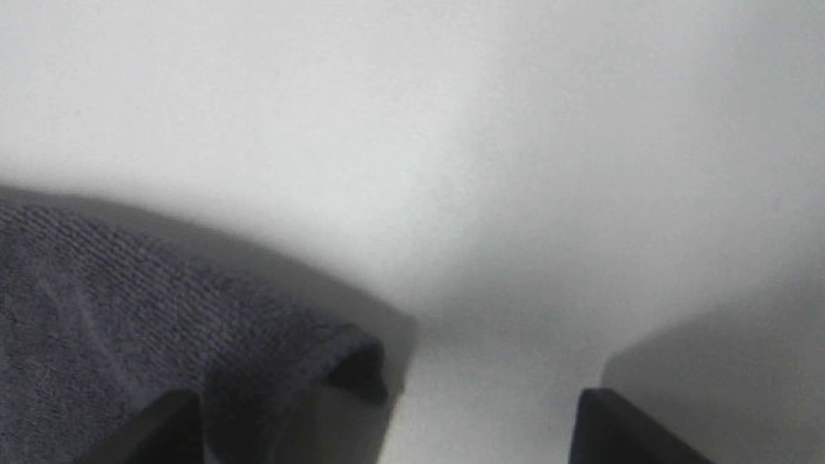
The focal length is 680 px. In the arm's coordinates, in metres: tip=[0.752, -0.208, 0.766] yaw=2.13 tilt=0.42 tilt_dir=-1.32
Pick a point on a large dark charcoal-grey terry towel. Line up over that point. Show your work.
Large dark charcoal-grey terry towel: pixel (78, 319)
Where the gripper would land: (416, 404)
Error right in the picture: about -0.072 m
Error up in the picture: about 0.012 m
Picture right, in the arm's axes = (cos(yaw), sin(yaw)) = (cos(2.13), sin(2.13)) = (-0.531, 0.848)
Picture up, in the arm's axes = (-sin(yaw), cos(yaw)) = (-0.848, -0.531)
Move = error right * picture right + error up * picture up = -0.072 * (-0.531, 0.848) + 0.012 * (-0.848, -0.531) = (0.028, -0.067) m
Target = tip + move = (0.752, -0.208) + (0.028, -0.067) = (0.780, -0.275) m
Length of the move = sqrt(0.028^2 + (-0.067)^2) = 0.073 m
Already lined up (within 0.02 m)? 0.073 >= 0.02, so no
